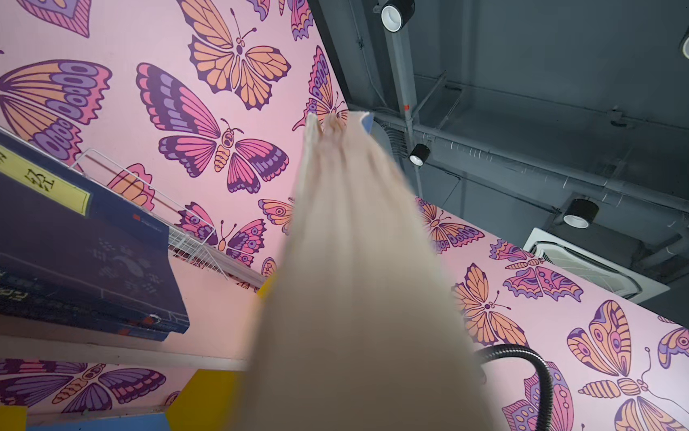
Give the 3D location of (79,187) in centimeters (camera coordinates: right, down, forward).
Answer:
(-20.1, -2.0, 19.9)

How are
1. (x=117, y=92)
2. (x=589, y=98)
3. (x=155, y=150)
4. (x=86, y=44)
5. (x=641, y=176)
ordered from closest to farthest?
1. (x=86, y=44)
2. (x=117, y=92)
3. (x=155, y=150)
4. (x=641, y=176)
5. (x=589, y=98)

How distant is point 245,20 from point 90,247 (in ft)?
1.671

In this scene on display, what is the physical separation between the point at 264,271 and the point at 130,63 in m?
0.578

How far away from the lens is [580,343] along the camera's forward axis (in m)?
0.655

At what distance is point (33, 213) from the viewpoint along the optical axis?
0.500 ft

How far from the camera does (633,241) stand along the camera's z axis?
235.2 cm

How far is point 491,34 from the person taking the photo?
7.863 ft

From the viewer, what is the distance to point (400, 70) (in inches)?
91.88

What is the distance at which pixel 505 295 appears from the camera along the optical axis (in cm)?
75.4

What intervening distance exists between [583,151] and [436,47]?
1619 mm

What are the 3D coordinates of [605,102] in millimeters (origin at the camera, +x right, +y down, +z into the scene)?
(2040, -823, 2211)

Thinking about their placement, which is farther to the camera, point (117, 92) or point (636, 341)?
point (636, 341)

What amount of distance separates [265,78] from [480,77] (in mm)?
2847

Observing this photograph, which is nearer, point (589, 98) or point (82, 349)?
point (82, 349)

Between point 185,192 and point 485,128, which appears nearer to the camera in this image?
point 185,192

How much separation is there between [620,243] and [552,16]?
1797mm

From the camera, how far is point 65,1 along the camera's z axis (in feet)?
1.126

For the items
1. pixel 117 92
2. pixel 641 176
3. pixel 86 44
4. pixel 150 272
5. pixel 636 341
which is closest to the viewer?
pixel 150 272

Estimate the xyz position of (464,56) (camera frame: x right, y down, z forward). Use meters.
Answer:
(1.165, -1.451, 2.715)

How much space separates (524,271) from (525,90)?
8.047 feet

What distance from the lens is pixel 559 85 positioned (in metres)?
2.348

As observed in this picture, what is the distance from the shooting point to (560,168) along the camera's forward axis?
2.072 meters
